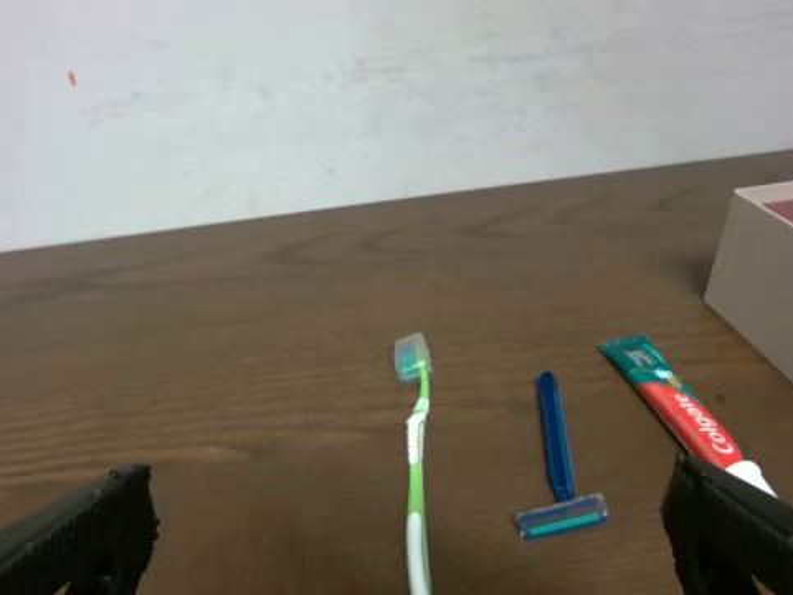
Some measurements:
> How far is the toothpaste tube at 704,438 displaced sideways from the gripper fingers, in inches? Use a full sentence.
For the fingers to line up with the toothpaste tube at 704,438, the hand should shift 6.3 in to the right.
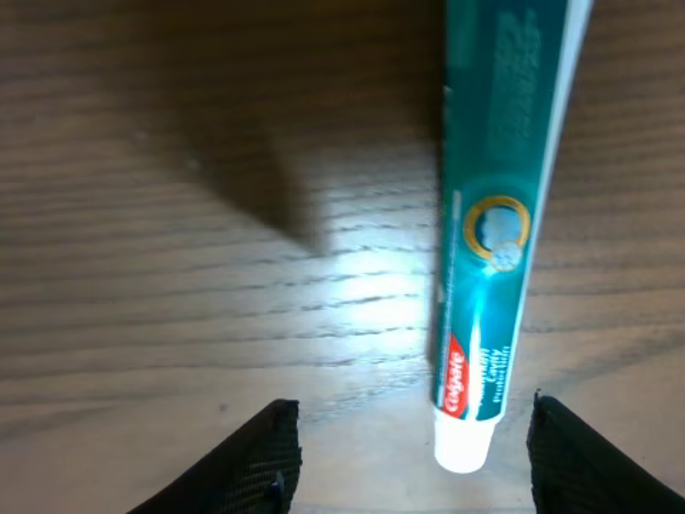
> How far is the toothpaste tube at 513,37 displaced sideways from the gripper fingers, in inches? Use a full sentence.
For the fingers to line up with the toothpaste tube at 513,37, the hand should shift 0.9 in to the right.
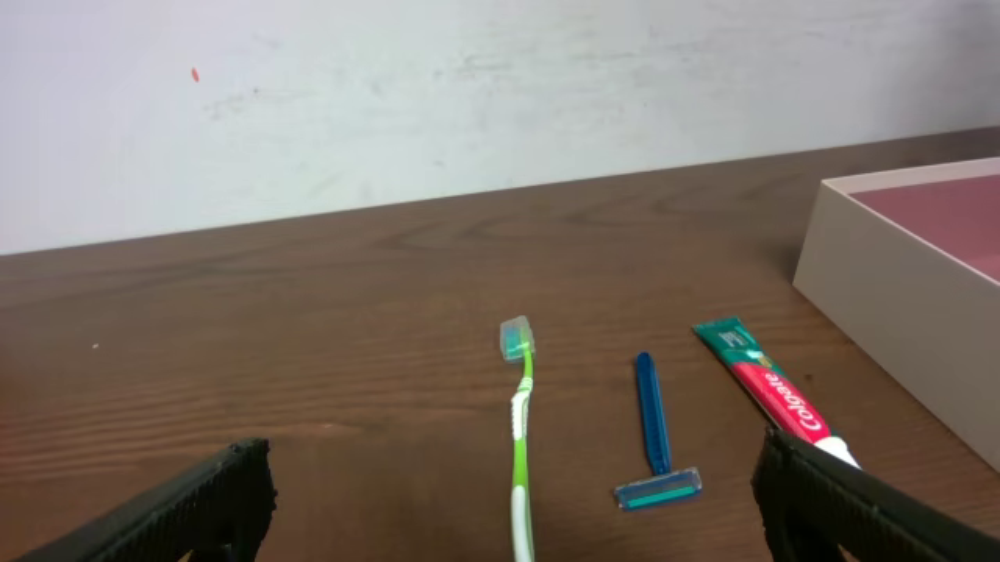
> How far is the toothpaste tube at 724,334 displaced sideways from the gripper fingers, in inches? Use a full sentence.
For the fingers to line up with the toothpaste tube at 724,334, the hand should shift 6.0 in to the right.
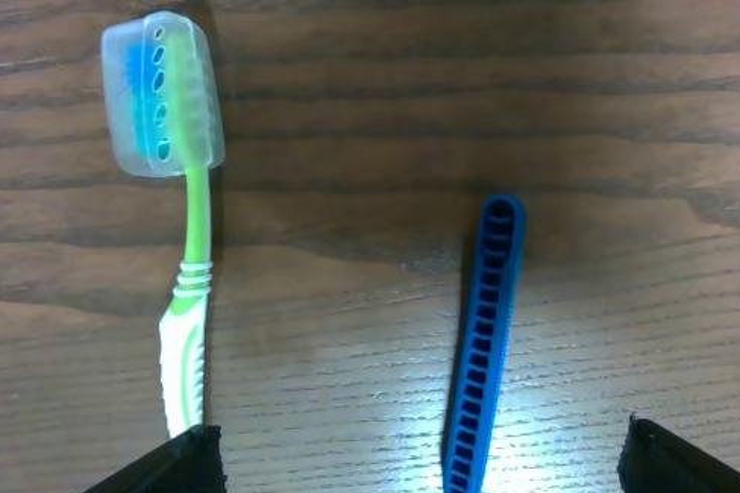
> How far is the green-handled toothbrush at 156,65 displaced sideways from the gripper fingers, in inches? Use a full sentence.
For the fingers to line up with the green-handled toothbrush at 156,65, the hand should shift 2.3 in to the left.
